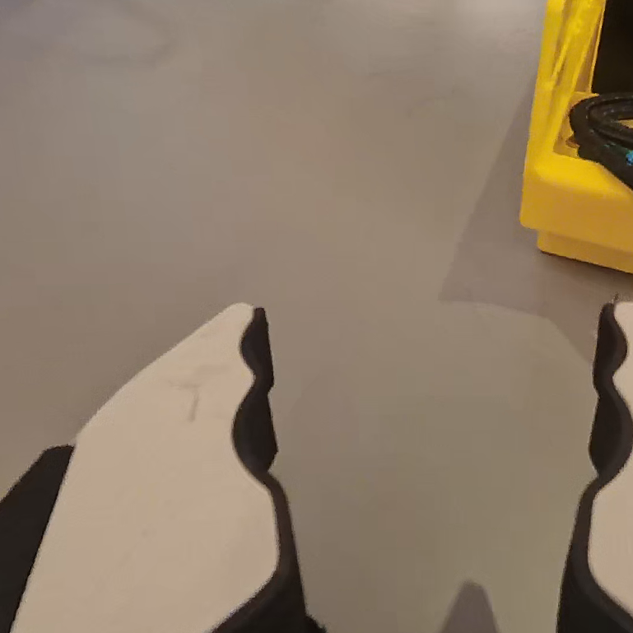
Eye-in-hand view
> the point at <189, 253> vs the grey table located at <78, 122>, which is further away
the grey table located at <78, 122>
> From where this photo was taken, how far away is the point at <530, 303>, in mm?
250 mm
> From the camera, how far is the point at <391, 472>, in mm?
206 mm
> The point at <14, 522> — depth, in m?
0.084 m
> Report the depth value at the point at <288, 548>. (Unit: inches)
2.9 in
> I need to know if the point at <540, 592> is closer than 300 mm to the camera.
yes
